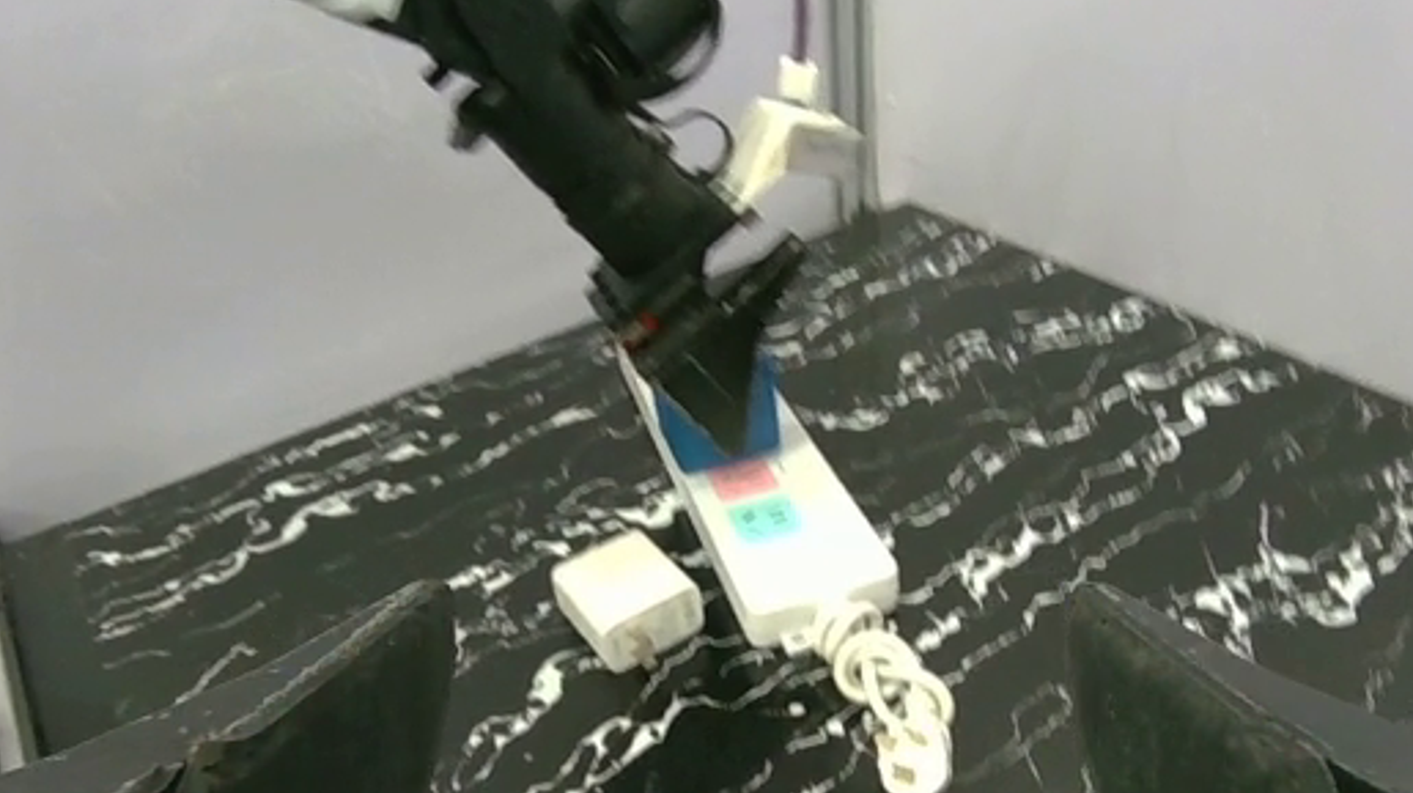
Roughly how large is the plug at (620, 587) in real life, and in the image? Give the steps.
True size ≈ 6.5 cm
Edge pixels: (594, 547), (664, 652)
Size in the image = sqrt((664 - 594)^2 + (652 - 547)^2) = 126 px
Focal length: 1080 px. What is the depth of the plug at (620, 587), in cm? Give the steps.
Depth = focal length * true size / size in the image = 1080 * 6.5 / 126 = 55.7 cm
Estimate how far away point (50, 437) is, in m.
0.696
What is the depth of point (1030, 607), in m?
0.539
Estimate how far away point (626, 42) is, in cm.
47.4
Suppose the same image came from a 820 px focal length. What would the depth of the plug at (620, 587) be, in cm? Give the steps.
Depth = focal length * true size / size in the image = 820 * 6.5 / 126 = 42.3 cm
